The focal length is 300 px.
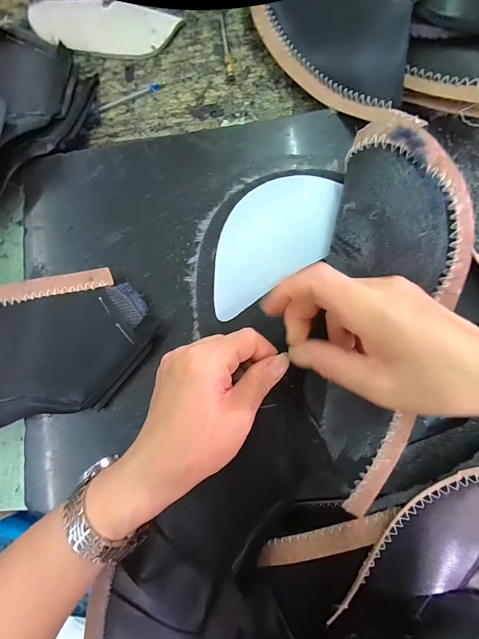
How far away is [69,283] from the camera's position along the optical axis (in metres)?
0.240

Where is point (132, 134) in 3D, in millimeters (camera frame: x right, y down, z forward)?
(-108, -186, 302)

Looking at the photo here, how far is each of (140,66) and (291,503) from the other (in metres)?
0.427

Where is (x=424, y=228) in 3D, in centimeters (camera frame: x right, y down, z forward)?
(11.2, -5.6, 18.3)

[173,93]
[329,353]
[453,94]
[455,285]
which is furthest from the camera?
[173,93]

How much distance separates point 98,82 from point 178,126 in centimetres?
10.3

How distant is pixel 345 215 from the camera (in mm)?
197

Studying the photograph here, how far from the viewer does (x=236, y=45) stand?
298 millimetres

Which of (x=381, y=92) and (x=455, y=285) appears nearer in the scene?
(x=455, y=285)

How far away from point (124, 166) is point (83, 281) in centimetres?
10.8

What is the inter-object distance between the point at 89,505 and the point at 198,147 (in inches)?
10.69

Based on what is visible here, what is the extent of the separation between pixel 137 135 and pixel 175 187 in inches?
3.79

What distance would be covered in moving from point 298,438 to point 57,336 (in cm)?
20.3

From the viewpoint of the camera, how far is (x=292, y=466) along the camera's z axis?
0.220 metres

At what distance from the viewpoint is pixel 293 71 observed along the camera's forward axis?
0.268 m

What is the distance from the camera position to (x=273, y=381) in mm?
196

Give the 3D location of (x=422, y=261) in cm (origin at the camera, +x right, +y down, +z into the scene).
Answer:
(11.6, -3.7, 19.0)

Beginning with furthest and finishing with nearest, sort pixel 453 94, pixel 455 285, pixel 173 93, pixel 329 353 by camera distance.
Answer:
1. pixel 173 93
2. pixel 453 94
3. pixel 455 285
4. pixel 329 353

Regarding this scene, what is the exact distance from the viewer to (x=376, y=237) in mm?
188

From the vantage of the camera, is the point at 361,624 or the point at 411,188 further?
the point at 361,624

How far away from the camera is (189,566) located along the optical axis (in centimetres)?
21.9

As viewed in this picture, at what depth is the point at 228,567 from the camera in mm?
210

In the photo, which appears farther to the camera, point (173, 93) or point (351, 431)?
point (173, 93)
